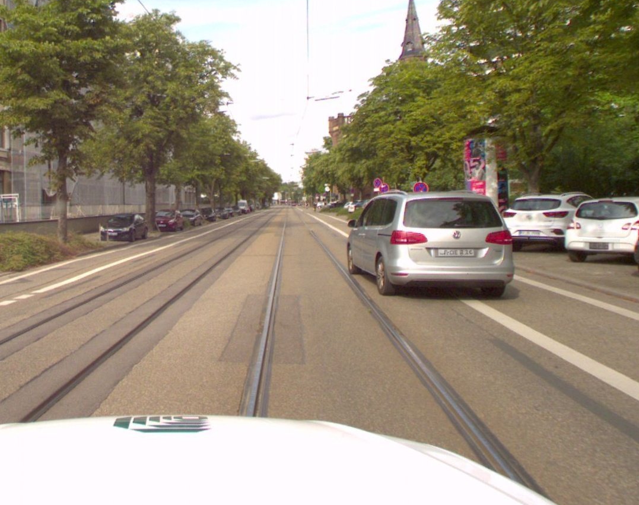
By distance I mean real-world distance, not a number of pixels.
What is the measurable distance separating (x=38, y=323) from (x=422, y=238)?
221 inches

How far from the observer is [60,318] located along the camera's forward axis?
7.45m

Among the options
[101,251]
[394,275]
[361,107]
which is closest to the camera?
[394,275]

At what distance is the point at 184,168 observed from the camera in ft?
146

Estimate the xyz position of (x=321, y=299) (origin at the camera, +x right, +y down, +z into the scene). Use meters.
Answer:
(-0.08, 0.71, 9.45)

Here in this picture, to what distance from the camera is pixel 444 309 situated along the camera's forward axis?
891 centimetres

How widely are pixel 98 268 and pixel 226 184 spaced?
60.8 m

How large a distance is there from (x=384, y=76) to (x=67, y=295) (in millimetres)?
34069

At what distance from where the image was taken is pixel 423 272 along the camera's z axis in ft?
29.8

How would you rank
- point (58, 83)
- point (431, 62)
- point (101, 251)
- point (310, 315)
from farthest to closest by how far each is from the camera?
point (431, 62), point (101, 251), point (58, 83), point (310, 315)

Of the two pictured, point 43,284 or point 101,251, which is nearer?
point 43,284

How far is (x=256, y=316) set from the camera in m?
7.98

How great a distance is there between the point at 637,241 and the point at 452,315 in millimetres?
5766

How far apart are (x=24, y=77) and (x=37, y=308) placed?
11.3 m

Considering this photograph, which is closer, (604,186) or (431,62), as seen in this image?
(431,62)

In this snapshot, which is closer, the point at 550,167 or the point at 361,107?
the point at 550,167

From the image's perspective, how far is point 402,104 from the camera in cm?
3875

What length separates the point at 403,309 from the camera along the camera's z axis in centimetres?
879

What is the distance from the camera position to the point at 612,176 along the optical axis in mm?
27707

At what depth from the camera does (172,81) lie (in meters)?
31.5

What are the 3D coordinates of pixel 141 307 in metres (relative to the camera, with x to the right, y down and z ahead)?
(-2.69, 0.85, 8.41)

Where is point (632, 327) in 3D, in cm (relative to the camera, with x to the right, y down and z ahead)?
(344, 81, 818)

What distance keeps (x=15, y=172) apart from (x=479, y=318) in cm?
4015
